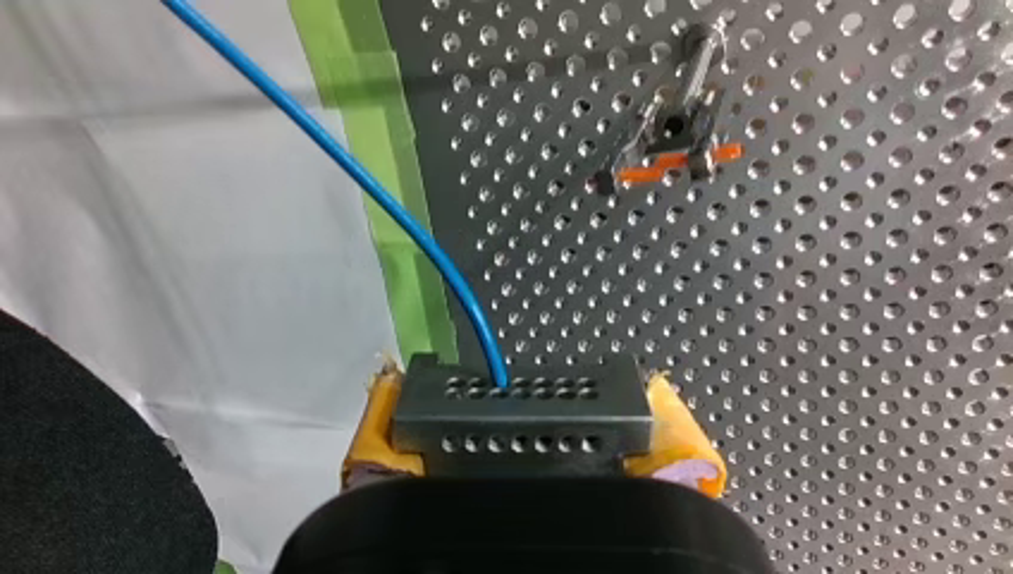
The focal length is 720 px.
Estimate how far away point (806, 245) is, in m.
0.357
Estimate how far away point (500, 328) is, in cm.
43.5
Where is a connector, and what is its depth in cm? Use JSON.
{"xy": [522, 395], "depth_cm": 11.8}
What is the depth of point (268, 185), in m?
0.439
